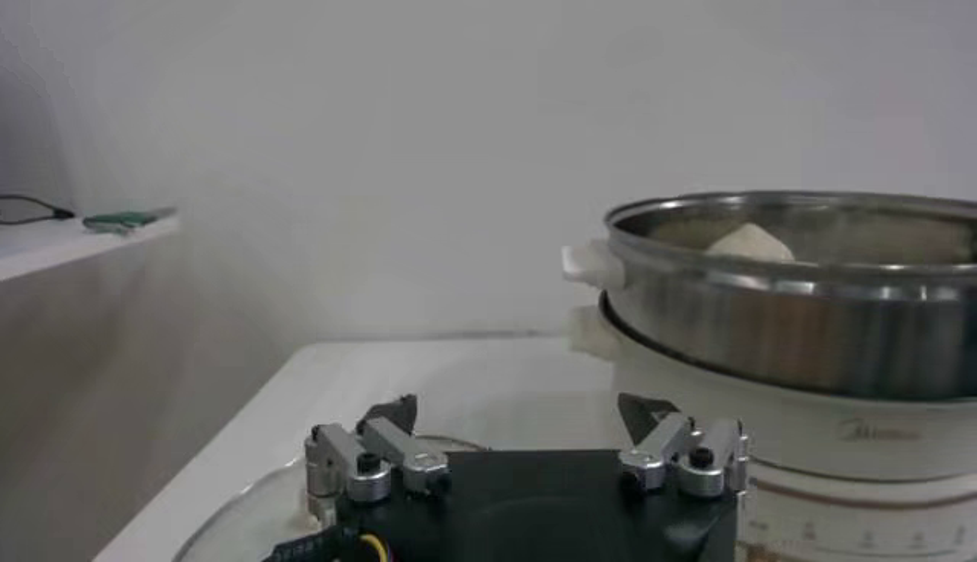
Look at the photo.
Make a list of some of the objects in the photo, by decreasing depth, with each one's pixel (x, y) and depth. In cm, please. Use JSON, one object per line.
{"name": "green object", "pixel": [122, 223], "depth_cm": 54.0}
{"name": "white electric cooker", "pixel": [834, 478], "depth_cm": 28.9}
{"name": "metal steamer pot", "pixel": [878, 300], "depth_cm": 24.9}

